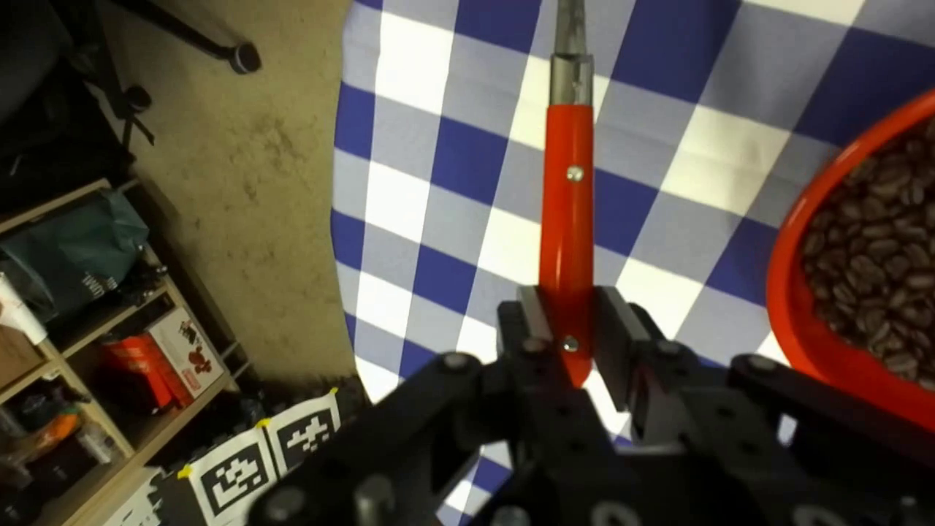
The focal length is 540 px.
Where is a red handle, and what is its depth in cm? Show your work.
Pixel: (566, 249)
Endpoints: (540, 246), (592, 246)
Size in pixels = 592 - 540 = 52 px
Real size: about 1.5 cm
Depth = focal length * real size / size in pixels = 540 * 1.5 / 52 = 15.6 cm
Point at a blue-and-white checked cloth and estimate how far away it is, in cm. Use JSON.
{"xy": [741, 85], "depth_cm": 23.2}
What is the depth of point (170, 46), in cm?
128.5
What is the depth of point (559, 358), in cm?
12.4
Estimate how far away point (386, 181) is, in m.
0.335
